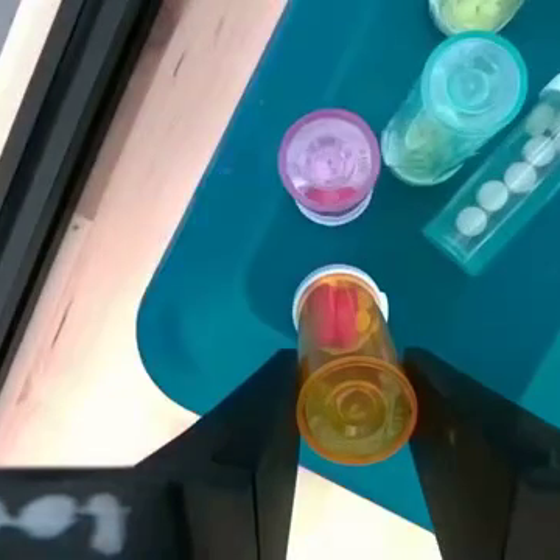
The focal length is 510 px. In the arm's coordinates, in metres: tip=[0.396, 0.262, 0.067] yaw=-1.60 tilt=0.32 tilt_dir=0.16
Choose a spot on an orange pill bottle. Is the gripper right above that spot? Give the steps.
Orange pill bottle: at (350, 374)
Spot straight below the gripper: (358, 373)
Gap right in the image: about -0.002 m
Gap up in the image: about 0.004 m
Image right, in the arm's axes = (cos(yaw), sin(yaw)) = (cos(-1.60), sin(-1.60)) = (-0.029, -1.000)
Image up, in the arm's axes = (-sin(yaw), cos(yaw)) = (1.000, -0.029)
Move = gap right * image right + gap up * image up = -0.002 * (-0.029, -1.000) + 0.004 * (1.000, -0.029) = (0.004, 0.002) m
Goal = tip + move = (0.396, 0.262) + (0.004, 0.002) = (0.400, 0.264) m
Length of the move = sqrt(0.004^2 + 0.002^2) = 0.004 m
Lined up (within 0.02 m)? 0.004 < 0.02, so yes
